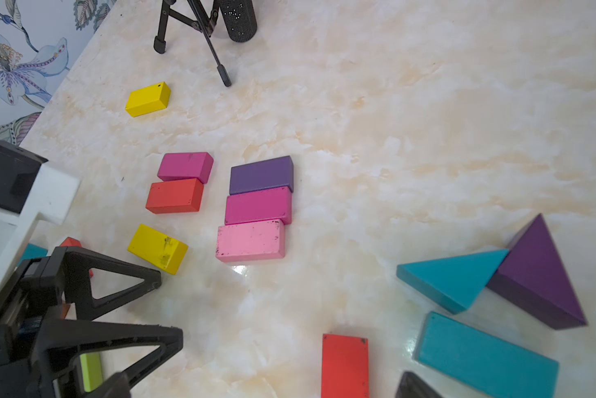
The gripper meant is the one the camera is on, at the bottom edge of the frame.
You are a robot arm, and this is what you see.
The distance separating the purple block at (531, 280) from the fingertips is 15.7 cm.
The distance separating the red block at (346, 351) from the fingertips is 10.4 cm.
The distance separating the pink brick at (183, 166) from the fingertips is 25.3 cm.
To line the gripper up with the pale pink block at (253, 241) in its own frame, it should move 0.9 cm left and 2.1 cm down.
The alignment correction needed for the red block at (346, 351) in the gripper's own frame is 5.4 cm right and 5.7 cm down.
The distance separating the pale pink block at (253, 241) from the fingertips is 14.8 cm.
